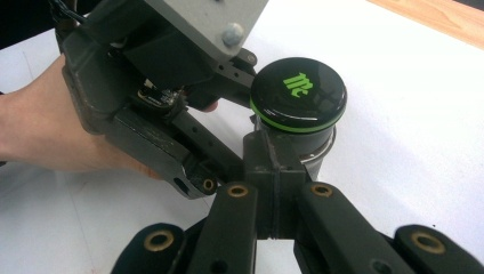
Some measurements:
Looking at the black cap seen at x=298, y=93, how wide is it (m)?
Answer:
0.039
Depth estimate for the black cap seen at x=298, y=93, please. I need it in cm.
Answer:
10.3
